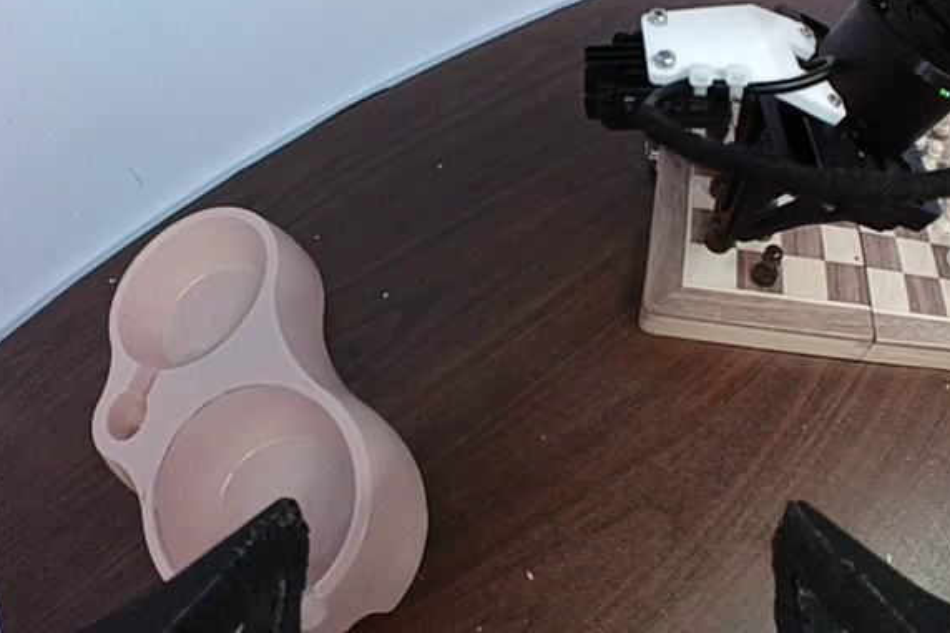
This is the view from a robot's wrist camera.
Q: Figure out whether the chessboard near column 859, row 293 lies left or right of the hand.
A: right
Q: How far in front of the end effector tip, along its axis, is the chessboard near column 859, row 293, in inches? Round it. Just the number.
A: 8
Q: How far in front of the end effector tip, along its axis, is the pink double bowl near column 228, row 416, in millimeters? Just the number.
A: 147
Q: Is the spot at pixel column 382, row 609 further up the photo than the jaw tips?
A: No
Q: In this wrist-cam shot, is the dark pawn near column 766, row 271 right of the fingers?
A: Yes
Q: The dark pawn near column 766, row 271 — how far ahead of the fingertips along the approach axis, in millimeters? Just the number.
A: 218
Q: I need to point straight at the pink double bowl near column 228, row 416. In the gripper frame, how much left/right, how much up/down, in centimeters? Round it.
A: 18 left and 11 down
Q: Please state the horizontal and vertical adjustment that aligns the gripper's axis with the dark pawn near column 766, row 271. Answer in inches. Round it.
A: 5 right and 2 down
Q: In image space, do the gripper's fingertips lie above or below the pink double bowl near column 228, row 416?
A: Below
